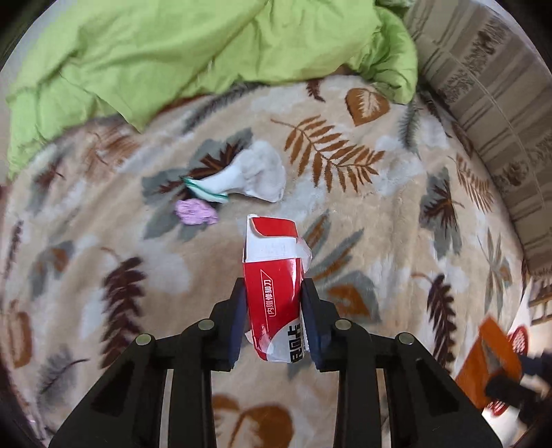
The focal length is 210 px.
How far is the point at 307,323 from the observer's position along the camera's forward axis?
90 mm

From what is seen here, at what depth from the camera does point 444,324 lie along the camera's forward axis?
0.18 meters

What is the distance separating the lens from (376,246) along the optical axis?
22.1 cm

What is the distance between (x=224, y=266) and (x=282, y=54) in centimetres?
38.7

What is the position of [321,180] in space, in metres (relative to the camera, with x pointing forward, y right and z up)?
(0.250, 0.057, 0.060)

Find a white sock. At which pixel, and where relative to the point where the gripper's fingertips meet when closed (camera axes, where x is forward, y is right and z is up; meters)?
(255, 176), offset (0.066, -0.018, 0.085)

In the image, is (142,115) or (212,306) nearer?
(212,306)

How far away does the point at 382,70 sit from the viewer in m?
0.35

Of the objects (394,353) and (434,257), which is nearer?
(394,353)

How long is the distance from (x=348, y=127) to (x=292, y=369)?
33.9 centimetres

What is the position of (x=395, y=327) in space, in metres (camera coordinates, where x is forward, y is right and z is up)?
(0.183, 0.129, -0.105)

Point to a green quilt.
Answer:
(207, 52)

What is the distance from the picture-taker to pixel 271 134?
10.86 inches

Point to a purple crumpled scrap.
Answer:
[196,213]

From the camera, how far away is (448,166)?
0.29 metres

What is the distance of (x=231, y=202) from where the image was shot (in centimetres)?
22.7

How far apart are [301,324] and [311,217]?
13.8 centimetres

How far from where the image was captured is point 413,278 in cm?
20.6

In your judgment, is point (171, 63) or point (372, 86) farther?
point (372, 86)

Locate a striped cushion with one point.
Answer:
[483,86]
